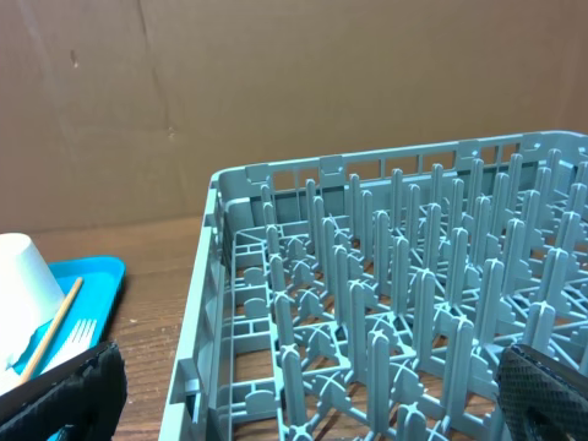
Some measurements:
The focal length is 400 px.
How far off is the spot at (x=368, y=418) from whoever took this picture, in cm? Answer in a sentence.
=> Seen from the camera, the spot at (x=368, y=418) lies at a depth of 26.2 cm.
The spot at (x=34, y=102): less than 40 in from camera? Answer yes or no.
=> Yes.
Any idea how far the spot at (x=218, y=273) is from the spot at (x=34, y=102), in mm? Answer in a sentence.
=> The vector from the spot at (x=218, y=273) to the spot at (x=34, y=102) has a length of 417 mm.
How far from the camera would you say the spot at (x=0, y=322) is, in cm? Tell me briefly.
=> The depth of the spot at (x=0, y=322) is 39.9 cm.
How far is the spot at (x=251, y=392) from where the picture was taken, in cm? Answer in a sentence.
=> Seen from the camera, the spot at (x=251, y=392) lies at a depth of 29.2 cm.
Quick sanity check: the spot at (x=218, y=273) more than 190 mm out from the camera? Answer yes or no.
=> Yes.
